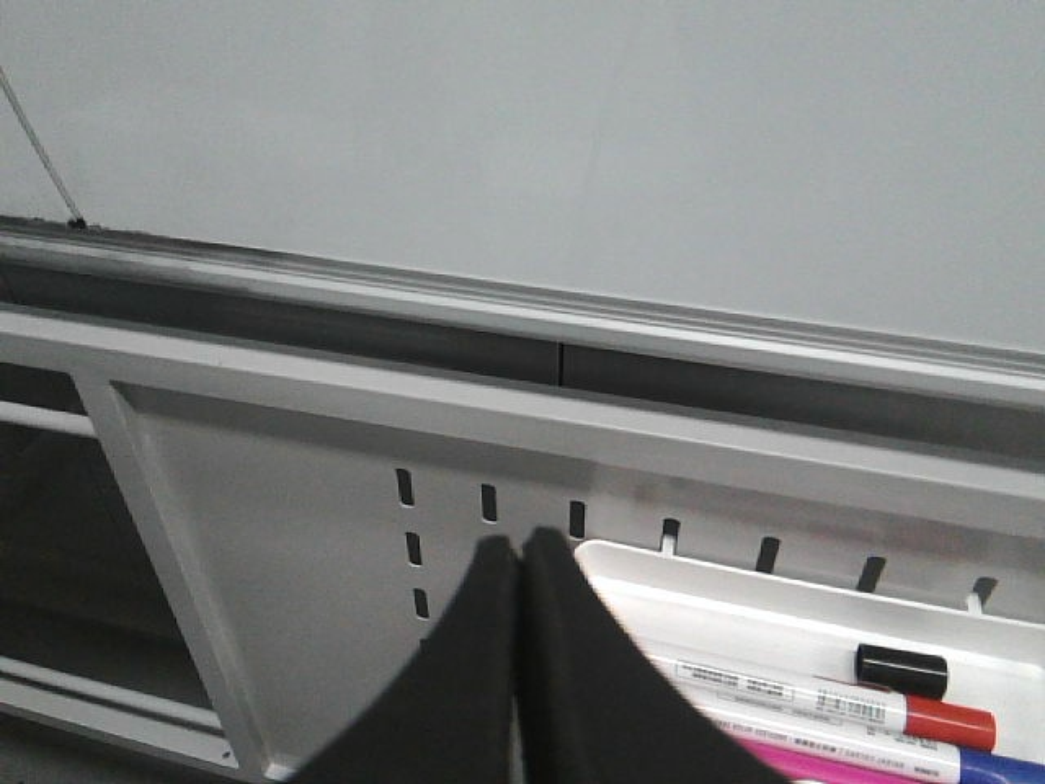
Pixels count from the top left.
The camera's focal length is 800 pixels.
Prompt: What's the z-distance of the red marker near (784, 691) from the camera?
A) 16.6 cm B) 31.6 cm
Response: B

